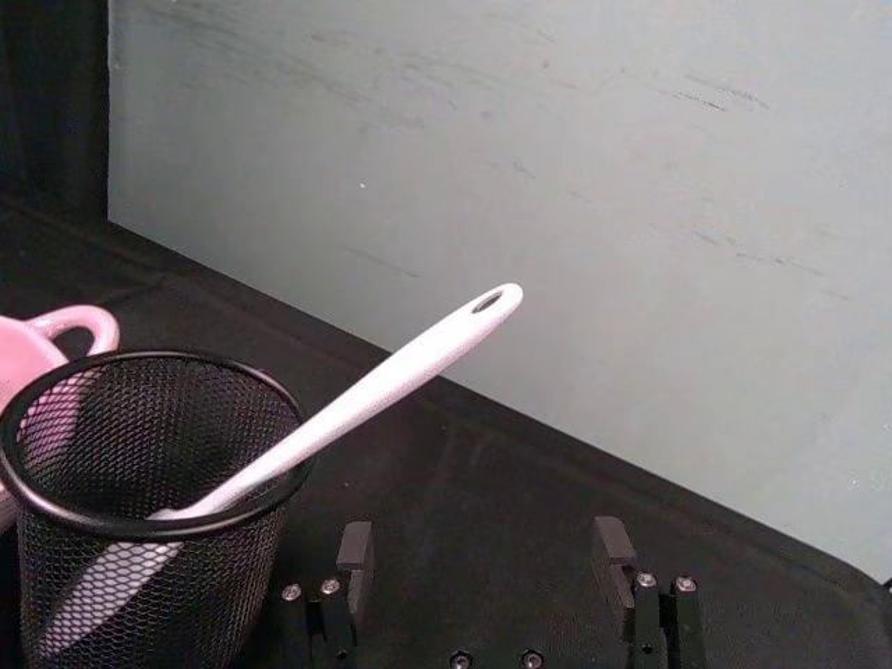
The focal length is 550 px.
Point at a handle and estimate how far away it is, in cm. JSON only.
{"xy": [448, 340], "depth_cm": 16.4}
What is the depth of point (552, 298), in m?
0.717
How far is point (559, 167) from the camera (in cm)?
65.5
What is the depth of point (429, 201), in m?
0.718
